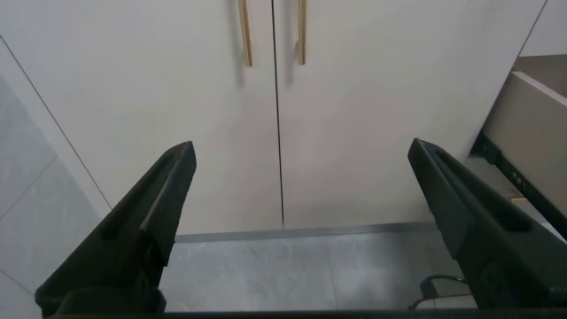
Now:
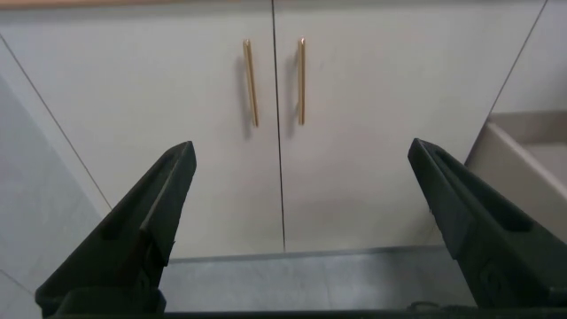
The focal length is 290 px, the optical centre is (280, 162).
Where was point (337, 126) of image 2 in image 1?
[342, 71]
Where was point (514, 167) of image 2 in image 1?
[546, 117]
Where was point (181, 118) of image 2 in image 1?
[163, 57]
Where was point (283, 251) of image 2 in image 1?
[282, 228]
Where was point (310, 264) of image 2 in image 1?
[312, 244]
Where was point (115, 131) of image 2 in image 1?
[88, 74]
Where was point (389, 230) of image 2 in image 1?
[398, 204]
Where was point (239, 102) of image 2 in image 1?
[230, 37]
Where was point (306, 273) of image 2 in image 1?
[307, 253]
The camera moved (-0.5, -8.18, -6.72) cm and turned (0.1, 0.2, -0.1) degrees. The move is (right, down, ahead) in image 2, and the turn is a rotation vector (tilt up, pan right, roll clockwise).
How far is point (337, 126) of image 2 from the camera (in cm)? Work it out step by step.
In image 1: (342, 71)
Lens distortion: small
With the camera's turn undone = (342, 71) rotated by (-0.1, -0.2, 0.1) degrees = (341, 72)
Shift in y = 72 − 126 = -54 px
Pixels from centre = 72 − 162 = -90 px
Depth = (focal length × move down − pixels from centre × move ahead) ÷ shift = (290 × (-8.18) − (-90) × (-6.72)) ÷ (-54) = (-2372.2 − 604.8) ÷ (-54) = -2977 ÷ (-54) = 55.1 cm
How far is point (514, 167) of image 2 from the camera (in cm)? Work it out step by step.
In image 1: (546, 117)
Lens distortion: too large to triangulate
Depth ≈ 52.7 cm
